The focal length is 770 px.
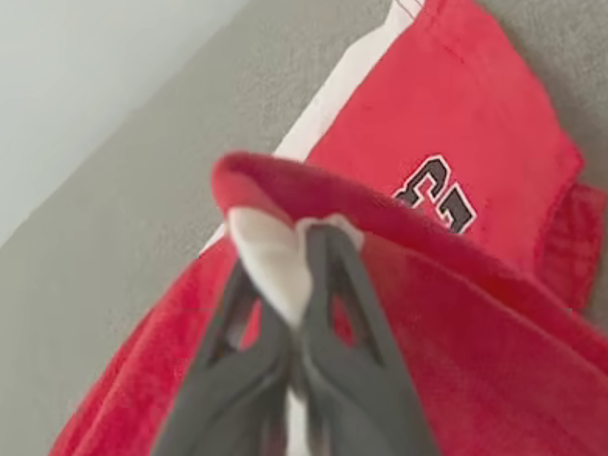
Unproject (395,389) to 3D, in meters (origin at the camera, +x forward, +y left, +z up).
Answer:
(0.080, -0.010, -0.017)

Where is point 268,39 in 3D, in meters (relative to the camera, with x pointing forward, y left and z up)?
(0.412, 0.019, 0.101)

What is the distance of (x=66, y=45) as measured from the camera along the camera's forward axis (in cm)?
64.8

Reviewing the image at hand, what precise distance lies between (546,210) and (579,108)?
0.03m

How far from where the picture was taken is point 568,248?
8.31 inches

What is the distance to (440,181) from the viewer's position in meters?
0.26

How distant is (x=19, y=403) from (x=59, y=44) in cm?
30.7

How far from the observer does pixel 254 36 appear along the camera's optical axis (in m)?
0.43

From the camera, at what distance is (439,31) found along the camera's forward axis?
28.8cm

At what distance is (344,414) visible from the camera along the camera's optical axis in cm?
7.7

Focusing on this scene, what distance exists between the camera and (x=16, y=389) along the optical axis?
0.51 meters

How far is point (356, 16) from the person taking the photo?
346mm

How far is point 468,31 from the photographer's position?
10.80 inches

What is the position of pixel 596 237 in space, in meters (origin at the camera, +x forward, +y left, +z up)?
(0.205, -0.079, -0.002)
